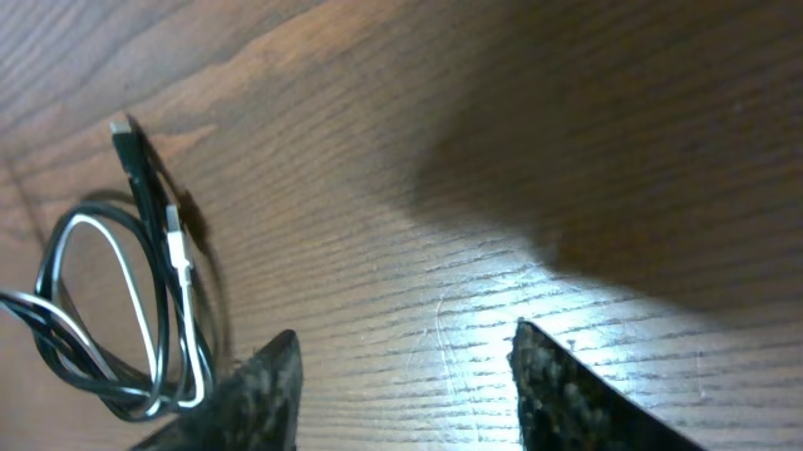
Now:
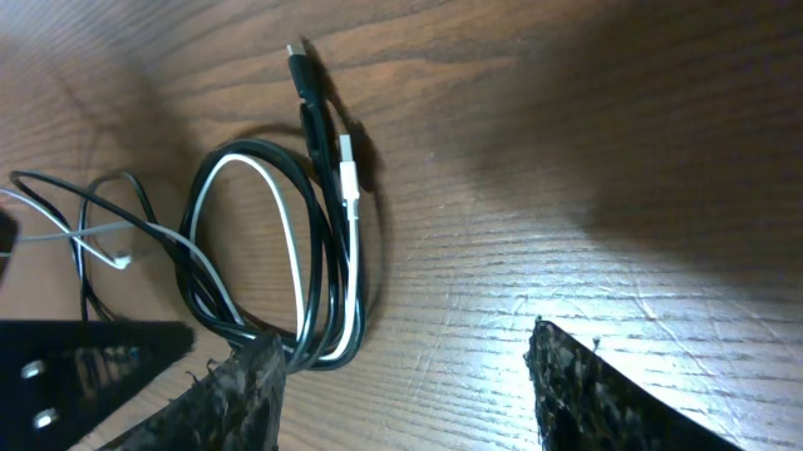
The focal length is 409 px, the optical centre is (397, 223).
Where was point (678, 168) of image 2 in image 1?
[323, 193]
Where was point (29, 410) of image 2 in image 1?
out of view
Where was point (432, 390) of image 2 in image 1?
hidden
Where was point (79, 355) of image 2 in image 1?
out of view
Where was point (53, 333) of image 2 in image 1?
out of view
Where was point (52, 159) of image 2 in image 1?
out of view
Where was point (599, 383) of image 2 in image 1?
on the gripper
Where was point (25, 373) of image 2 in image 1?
out of view
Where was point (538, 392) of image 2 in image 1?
on the gripper
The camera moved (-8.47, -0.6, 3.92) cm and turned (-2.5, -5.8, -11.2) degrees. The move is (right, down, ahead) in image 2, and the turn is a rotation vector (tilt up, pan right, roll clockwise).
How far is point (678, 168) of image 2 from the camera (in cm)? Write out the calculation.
Same point in image 1: (323, 193)
Lens distortion: small
With the camera's turn undone = (323, 193) rotated by (2.5, 5.8, 11.2) degrees = (374, 166)
Parallax in x = 374 - 678 = -304 px
Pixels from centre = 374 - 397 = -23 px
Depth = (focal length * move right - pixels from centre * move ahead) / parallax = (409 * (-8.47) - (-23) * 3.92) / (-304) = (-3464.23 - (-90.16)) / (-304) = -3374.07 / (-304) = 11.1 cm
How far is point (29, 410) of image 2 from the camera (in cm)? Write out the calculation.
Same point in image 1: out of view, so can't triangulate
Estimated depth ≈ 16.9 cm
